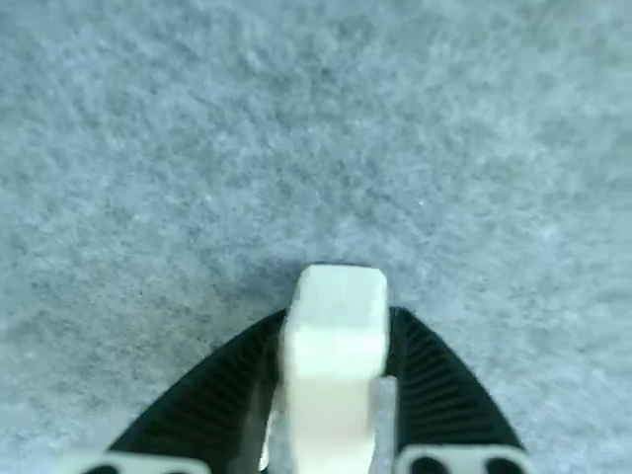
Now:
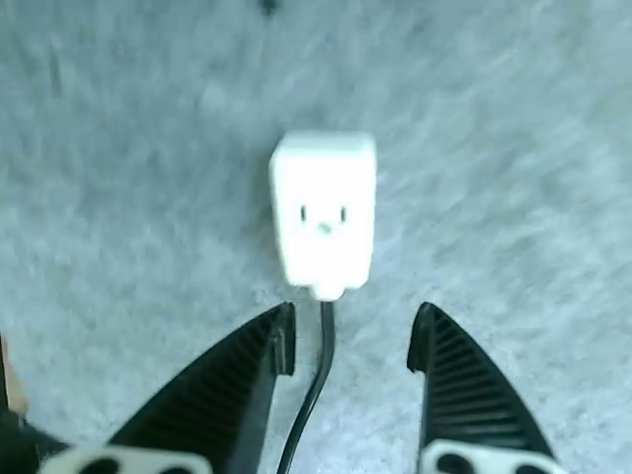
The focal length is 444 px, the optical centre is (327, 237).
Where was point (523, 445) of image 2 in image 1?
on the gripper
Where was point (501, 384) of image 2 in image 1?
on the gripper
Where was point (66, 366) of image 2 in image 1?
out of view
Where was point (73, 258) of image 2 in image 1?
out of view
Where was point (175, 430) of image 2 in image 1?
on the gripper
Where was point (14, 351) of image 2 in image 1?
out of view
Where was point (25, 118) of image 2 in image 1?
out of view
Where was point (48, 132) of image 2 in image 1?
out of view
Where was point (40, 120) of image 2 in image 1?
out of view
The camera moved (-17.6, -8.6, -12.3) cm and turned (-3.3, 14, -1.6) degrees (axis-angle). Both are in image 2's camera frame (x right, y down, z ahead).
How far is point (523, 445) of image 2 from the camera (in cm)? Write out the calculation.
In image 1: it moves with the camera, so can't triangulate
Depth by eye ≈ 8.0 cm
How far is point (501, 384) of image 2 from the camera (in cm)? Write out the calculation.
In image 1: it moves with the camera, so can't triangulate
Depth by eye ≈ 9.4 cm
